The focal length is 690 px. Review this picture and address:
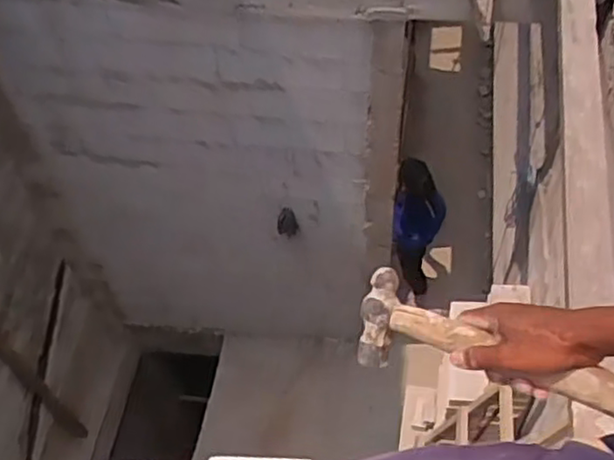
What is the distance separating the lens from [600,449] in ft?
1.83

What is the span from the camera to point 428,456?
655 millimetres

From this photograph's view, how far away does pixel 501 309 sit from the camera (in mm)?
636

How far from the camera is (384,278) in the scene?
71.2 cm

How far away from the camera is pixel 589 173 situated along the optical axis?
191.8 cm

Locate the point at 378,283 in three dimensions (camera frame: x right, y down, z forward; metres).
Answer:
(0.076, 0.056, 0.712)

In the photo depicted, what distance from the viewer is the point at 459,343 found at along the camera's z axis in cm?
66.5

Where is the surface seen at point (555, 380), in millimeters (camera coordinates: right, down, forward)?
(230, 139, 613)

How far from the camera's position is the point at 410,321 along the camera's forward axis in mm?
697

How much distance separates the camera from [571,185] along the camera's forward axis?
1.92 metres

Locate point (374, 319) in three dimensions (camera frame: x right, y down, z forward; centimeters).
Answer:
(7.2, 9.5, 71.9)

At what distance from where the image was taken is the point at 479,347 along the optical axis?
2.082 feet
